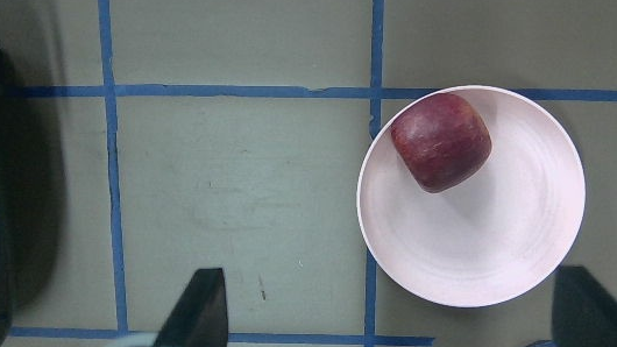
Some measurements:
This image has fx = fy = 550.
<question>Would the dark red apple appear on the right or left if this photo were shown unmirrored?
1) left
2) right</question>
<answer>2)</answer>
<question>For someone facing the lens head-on, which arm, right or left, would have to reach across their body to touch the dark red apple?
1) left
2) right</question>
<answer>2)</answer>
